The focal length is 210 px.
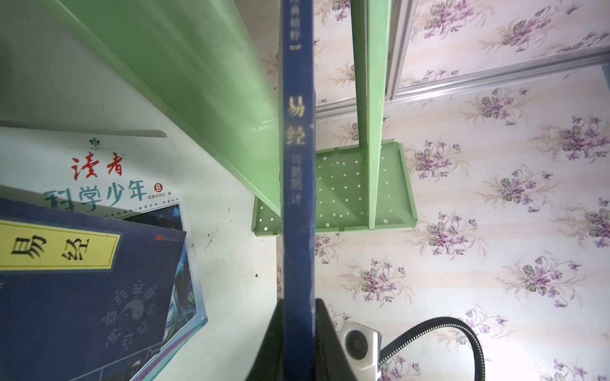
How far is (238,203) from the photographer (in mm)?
464

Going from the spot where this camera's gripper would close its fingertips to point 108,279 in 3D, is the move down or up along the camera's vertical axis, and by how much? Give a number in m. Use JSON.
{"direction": "down", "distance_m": 0.031}

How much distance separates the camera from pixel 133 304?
0.734ft

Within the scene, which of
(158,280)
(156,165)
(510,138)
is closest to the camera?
(158,280)

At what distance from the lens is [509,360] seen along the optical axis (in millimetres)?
528

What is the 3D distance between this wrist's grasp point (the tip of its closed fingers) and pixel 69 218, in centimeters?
21.2

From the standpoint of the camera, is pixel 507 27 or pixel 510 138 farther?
pixel 510 138

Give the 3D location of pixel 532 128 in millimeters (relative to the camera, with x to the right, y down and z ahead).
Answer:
(652, -157, 602)

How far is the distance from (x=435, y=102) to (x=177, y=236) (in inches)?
30.79

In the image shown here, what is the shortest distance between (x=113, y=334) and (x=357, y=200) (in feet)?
1.39

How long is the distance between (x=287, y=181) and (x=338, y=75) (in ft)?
2.15

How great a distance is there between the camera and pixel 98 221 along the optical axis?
0.20 metres

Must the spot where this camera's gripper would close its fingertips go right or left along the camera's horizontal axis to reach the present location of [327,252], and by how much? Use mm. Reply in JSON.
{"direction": "right", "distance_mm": 87}

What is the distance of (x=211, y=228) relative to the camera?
0.38 m

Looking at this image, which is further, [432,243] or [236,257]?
[432,243]

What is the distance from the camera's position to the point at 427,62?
595mm

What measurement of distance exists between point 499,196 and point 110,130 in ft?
2.78

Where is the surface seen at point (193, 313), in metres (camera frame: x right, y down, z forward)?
(-0.155, 0.169, 0.308)

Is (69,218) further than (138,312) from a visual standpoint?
No

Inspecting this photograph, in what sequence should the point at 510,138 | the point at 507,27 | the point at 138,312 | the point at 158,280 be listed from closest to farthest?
the point at 138,312 → the point at 158,280 → the point at 507,27 → the point at 510,138

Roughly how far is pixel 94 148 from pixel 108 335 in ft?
0.55

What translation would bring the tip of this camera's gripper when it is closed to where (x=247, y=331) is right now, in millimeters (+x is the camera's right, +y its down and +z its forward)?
(-111, 235, 360)

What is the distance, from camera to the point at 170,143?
0.29 meters

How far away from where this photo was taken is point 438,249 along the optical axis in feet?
2.01

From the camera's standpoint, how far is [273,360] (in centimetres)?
6.2

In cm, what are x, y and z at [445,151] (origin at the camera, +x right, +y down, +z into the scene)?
(44.0, -10.3, 65.2)
